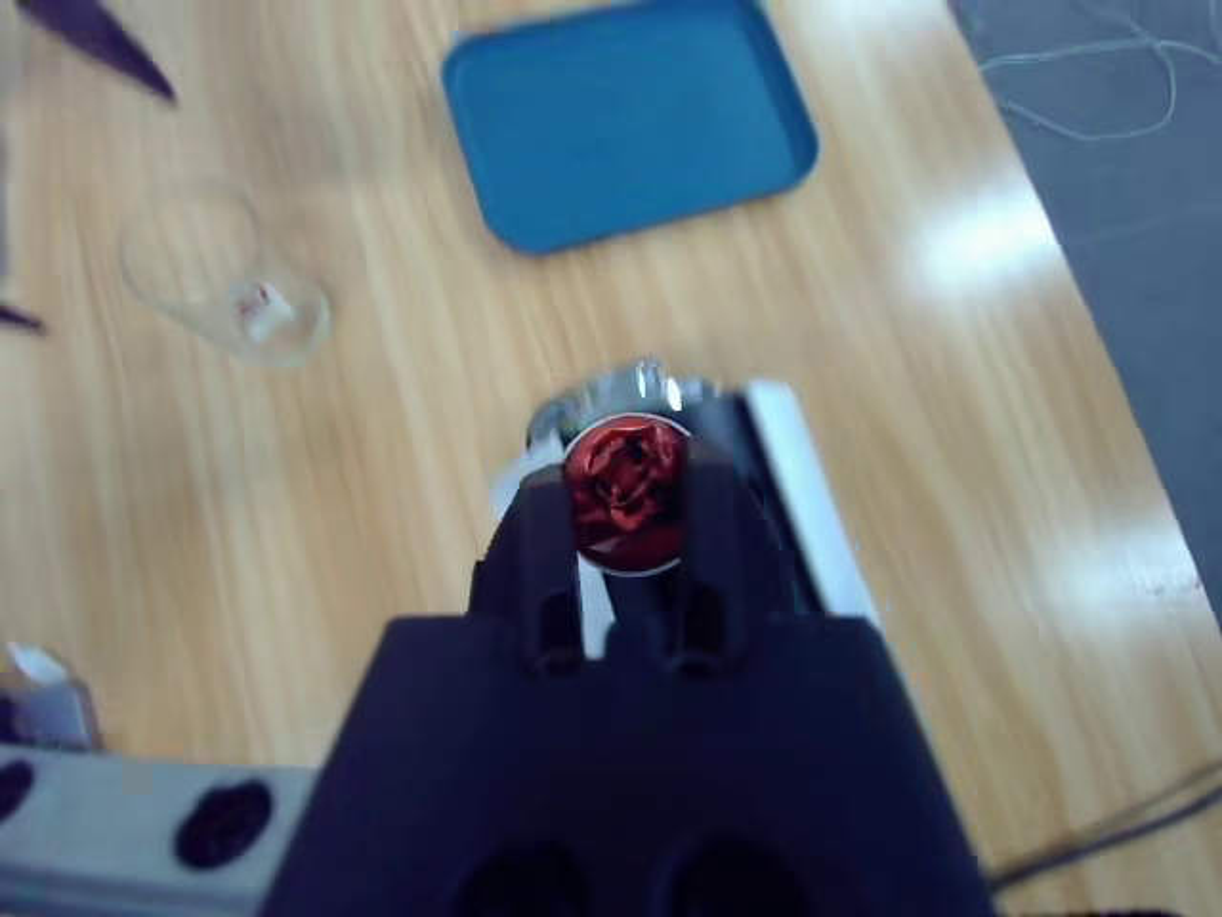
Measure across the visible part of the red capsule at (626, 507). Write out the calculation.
Real size ~ 3.2 cm
Opposite edges: (626, 415), (626, 574)
Apparent size = 574 - 415 = 159 px
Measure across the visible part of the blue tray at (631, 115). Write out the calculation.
Real size ~ 24.4 cm
Opposite edges: (464, 155), (790, 71)
Apparent size = sqrt((790 - 464)**2 + (155 - 71)**2) = 337 px
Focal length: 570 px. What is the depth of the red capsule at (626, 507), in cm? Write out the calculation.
Distance from the camera = focal length * real size / apparent size = 570 * 3.2 / 159 = 11.5 cm
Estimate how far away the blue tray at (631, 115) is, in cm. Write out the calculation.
Distance from the camera = focal length * real size / apparent size = 570 * 24.4 / 337 = 41.3 cm
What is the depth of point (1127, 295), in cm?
128.0
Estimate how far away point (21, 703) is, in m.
0.314
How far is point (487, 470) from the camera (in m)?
0.360
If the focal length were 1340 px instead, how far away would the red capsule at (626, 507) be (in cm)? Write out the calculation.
Distance from the camera = focal length * real size / apparent size = 1340 * 3.2 / 159 = 27.0 cm
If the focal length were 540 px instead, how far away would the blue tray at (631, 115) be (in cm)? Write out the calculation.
Distance from the camera = focal length * real size / apparent size = 540 * 24.4 / 337 = 39.1 cm
